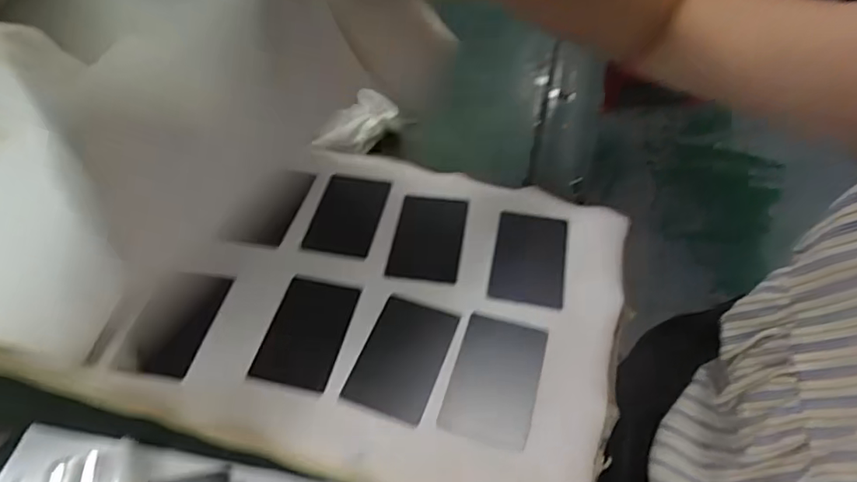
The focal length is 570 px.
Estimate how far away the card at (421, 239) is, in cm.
43.9
